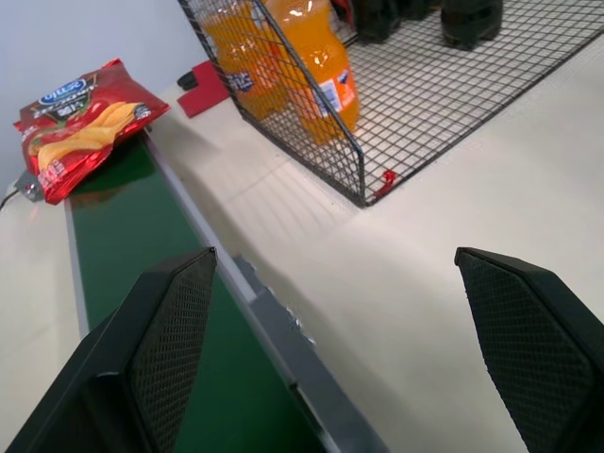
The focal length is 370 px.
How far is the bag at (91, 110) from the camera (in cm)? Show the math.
Real span: about 14.4 cm
Edge pixels: (27, 166), (130, 78)
Span in pixels = sqrt((130 - 27)^2 + (166 - 78)^2) = 135 px
Distance from the camera = focal length * real span / span in pixels = 370 * 14.4 / 135 = 39.5 cm
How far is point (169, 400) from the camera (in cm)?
6.9
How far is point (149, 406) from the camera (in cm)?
6.2
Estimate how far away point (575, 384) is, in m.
0.06
